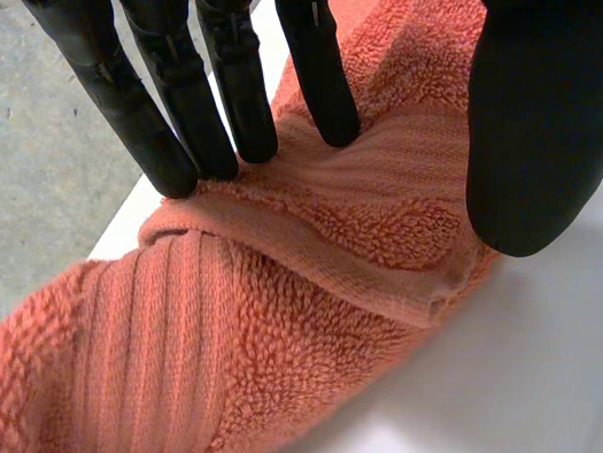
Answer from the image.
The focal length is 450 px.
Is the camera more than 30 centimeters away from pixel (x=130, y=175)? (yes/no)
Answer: yes
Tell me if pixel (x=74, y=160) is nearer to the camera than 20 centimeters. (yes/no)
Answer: no
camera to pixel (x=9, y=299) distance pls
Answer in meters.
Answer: roughly 0.502 meters
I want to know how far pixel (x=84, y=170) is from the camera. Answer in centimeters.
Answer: roughly 52.0 centimeters
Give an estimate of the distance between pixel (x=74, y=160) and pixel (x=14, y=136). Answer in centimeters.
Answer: roughly 6.3 centimeters
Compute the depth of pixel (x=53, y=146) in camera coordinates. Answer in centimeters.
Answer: roughly 50.0 centimeters
